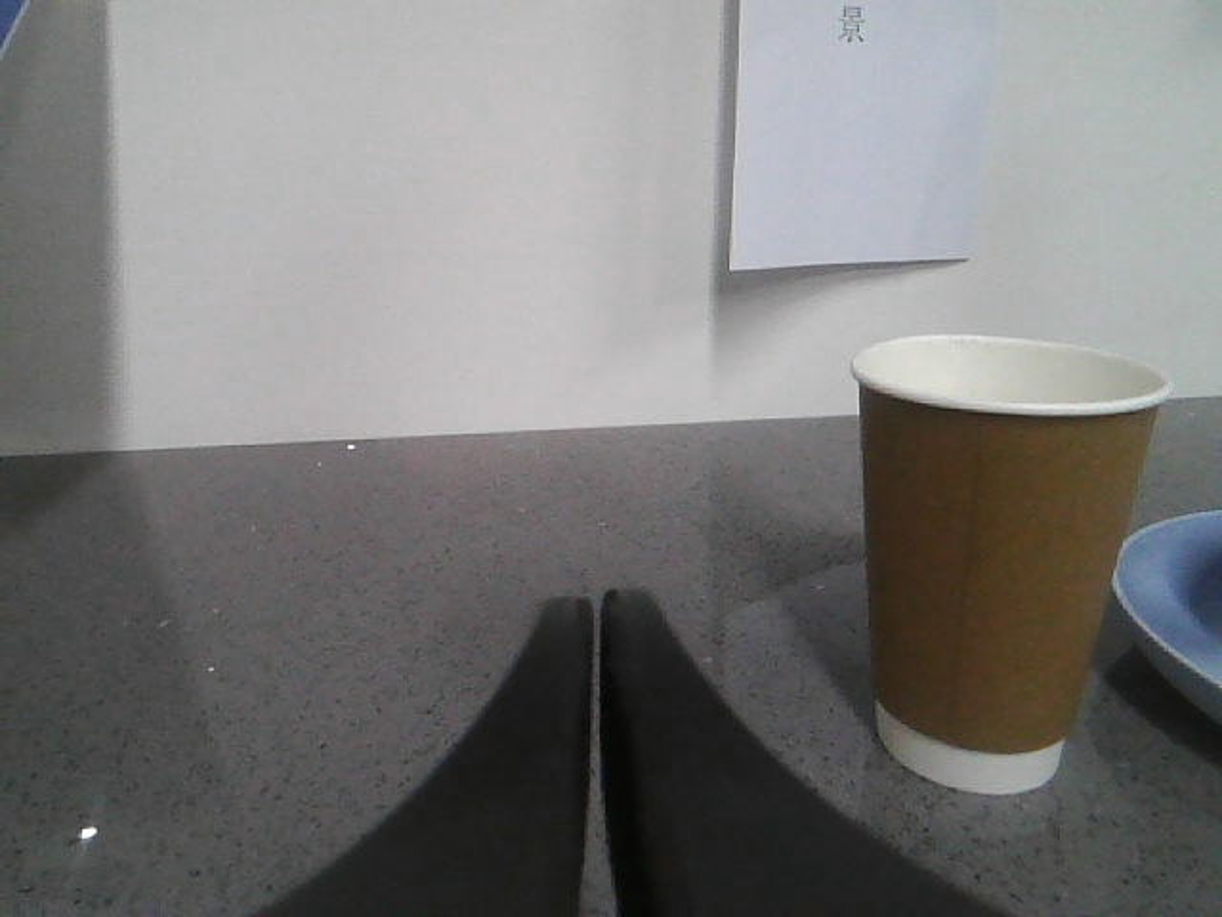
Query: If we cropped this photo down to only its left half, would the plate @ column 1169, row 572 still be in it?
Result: no
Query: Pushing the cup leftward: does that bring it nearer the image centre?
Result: yes
